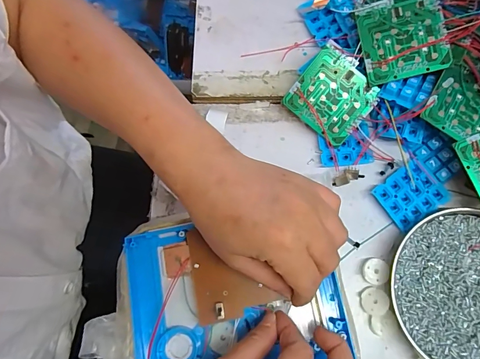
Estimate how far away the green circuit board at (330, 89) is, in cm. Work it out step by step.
Opposite edges: (355, 59), (303, 123)
True size ≈ 7.9 cm
Size in the image = √((355 - 303)² + (123 - 59)²) = 82 px
Focal length ≈ 350 px
Distance from the camera = focal length × true size / size in the image = 350 × 7.9 / 82 = 33.7 cm
